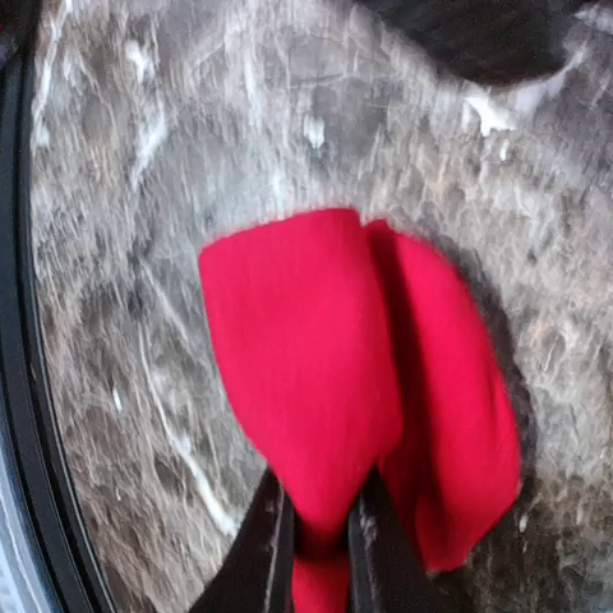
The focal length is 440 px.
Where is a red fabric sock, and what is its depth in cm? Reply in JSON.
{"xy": [350, 337], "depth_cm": 7.0}
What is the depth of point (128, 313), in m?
0.129
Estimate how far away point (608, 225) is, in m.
0.076
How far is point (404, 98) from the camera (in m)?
0.096
